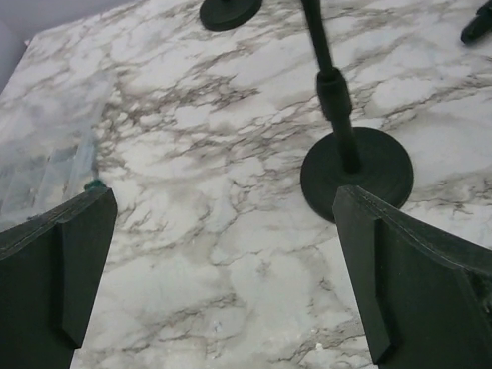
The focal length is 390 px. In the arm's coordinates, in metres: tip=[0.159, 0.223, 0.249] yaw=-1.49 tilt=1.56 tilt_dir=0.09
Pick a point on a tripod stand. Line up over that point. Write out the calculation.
Tripod stand: at (367, 159)
Where the gripper would land: (344, 339)
Offset right in the picture ≈ 0.054 m
Offset up in the picture ≈ 0.157 m
Picture right, in the arm's axes = (cos(yaw), sin(yaw)) = (cos(-1.49), sin(-1.49)) = (0.081, -0.997)
Picture up, in the arm's axes = (-sin(yaw), cos(yaw)) = (0.997, 0.081)
Move = offset right × picture right + offset up × picture up = 0.054 × (0.081, -0.997) + 0.157 × (0.997, 0.081) = (0.161, -0.041) m
New position = tip + move = (0.159, 0.223) + (0.161, -0.041) = (0.320, 0.182) m
Length of the move = √(0.161² + (-0.041)²) = 0.166 m
Lined up before moving (within 0.02 m)? 0.166 ≥ 0.02, so no
